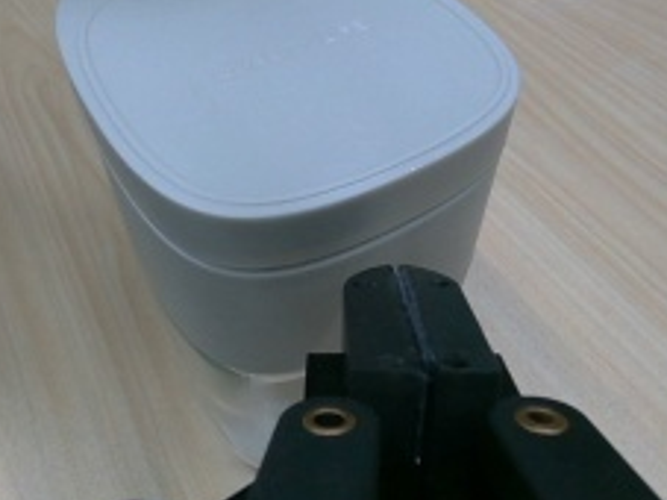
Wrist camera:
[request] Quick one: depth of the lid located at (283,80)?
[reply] Close to 0.113m.
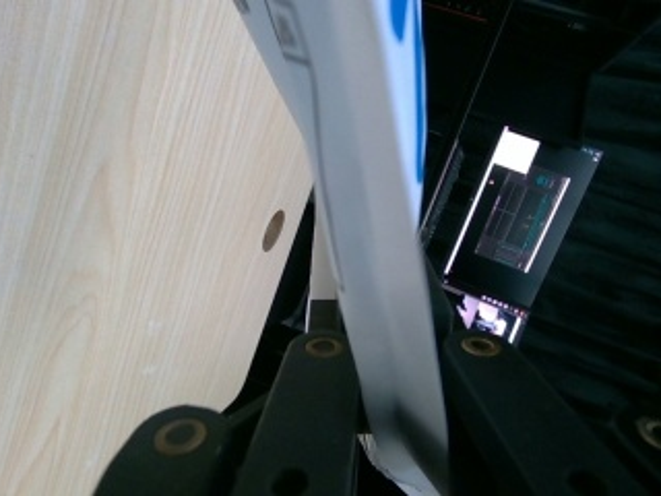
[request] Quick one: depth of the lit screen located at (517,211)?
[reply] Close to 2.301m.
